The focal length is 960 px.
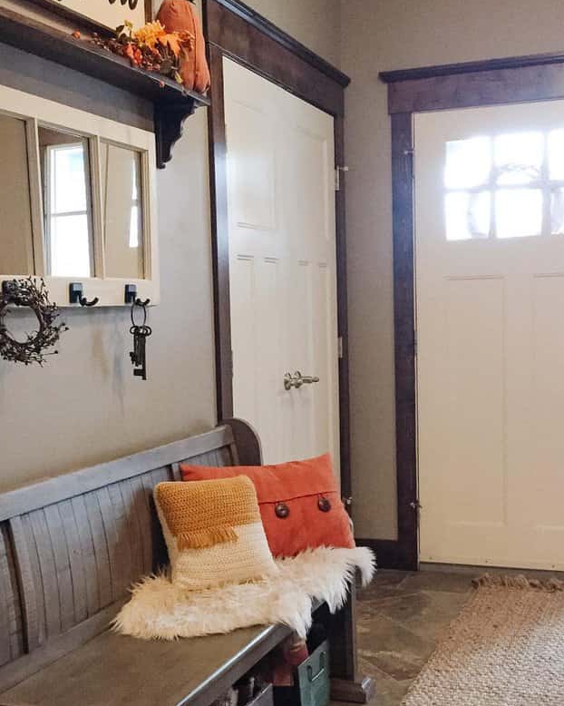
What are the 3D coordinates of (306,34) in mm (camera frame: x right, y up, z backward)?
(99, 1320, -4065)

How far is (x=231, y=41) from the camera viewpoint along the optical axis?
10.9ft

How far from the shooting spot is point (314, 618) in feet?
9.71

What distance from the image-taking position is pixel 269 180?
3685 millimetres

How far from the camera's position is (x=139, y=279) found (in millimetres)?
2662

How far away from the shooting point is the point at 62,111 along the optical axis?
2.30 meters

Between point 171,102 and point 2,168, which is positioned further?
point 171,102

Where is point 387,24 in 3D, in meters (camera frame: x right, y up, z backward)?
(0.48, 1.49, -4.46)

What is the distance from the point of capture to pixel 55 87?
91.7 inches

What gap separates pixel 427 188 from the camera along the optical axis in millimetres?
4394

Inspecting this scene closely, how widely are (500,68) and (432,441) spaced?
66.1 inches

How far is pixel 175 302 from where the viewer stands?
295 cm

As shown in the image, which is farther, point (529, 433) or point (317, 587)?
point (529, 433)

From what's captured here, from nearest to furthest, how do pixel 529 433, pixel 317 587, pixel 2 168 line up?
pixel 2 168
pixel 317 587
pixel 529 433

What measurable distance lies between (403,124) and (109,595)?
2839 millimetres

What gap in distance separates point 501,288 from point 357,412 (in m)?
0.88

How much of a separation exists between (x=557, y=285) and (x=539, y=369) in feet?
1.23

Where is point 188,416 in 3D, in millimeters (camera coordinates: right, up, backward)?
(-297, -202, -3013)

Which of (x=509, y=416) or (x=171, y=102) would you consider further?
(x=509, y=416)

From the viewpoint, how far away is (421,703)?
2.89m

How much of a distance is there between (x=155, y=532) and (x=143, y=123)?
115cm

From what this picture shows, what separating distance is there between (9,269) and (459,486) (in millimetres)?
2826

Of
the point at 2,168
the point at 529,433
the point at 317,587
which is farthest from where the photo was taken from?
the point at 529,433
